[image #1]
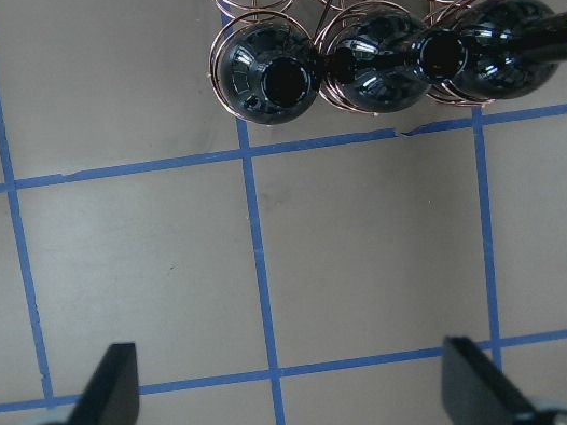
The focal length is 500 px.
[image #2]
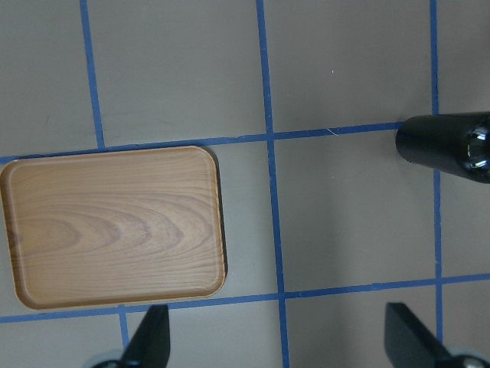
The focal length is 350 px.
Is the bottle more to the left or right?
right
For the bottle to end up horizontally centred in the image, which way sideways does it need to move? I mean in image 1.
left
